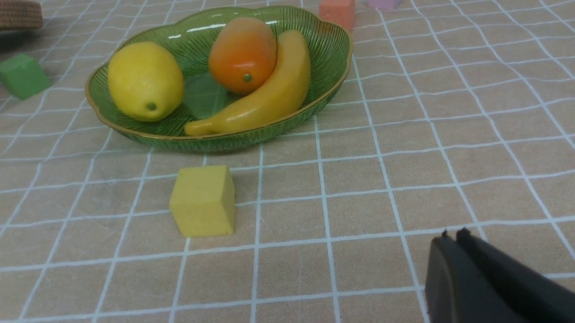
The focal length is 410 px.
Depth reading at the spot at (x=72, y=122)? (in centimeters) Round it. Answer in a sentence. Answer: Seen from the camera, the spot at (x=72, y=122) lies at a depth of 41cm.
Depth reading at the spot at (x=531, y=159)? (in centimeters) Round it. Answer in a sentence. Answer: Seen from the camera, the spot at (x=531, y=159) lies at a depth of 30cm.
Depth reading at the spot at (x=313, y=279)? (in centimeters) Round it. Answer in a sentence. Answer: Seen from the camera, the spot at (x=313, y=279) lies at a depth of 25cm.
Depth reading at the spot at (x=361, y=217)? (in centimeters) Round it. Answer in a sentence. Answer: Seen from the camera, the spot at (x=361, y=217) lies at a depth of 28cm.
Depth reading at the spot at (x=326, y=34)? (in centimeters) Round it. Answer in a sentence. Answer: Seen from the camera, the spot at (x=326, y=34) lies at a depth of 41cm.
